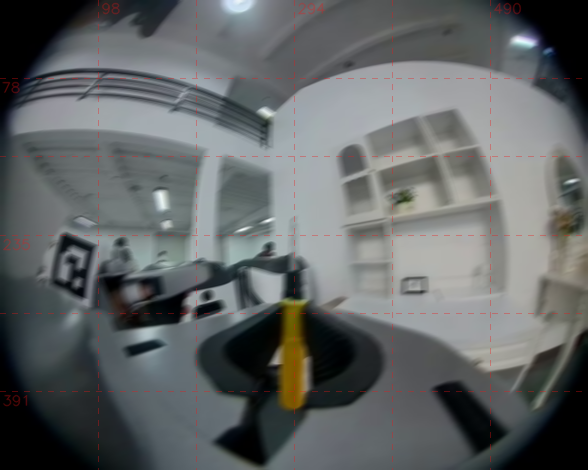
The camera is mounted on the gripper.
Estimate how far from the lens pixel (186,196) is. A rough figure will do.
271 centimetres

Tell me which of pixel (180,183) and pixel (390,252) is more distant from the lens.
pixel (180,183)

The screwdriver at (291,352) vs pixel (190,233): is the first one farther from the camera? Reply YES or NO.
NO

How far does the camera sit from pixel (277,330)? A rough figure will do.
10 centimetres

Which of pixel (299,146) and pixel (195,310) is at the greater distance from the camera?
pixel (299,146)

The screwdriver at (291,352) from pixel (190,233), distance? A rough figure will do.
623 centimetres

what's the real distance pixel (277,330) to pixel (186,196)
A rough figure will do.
379 centimetres

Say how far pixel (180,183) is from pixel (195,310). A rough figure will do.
281 centimetres

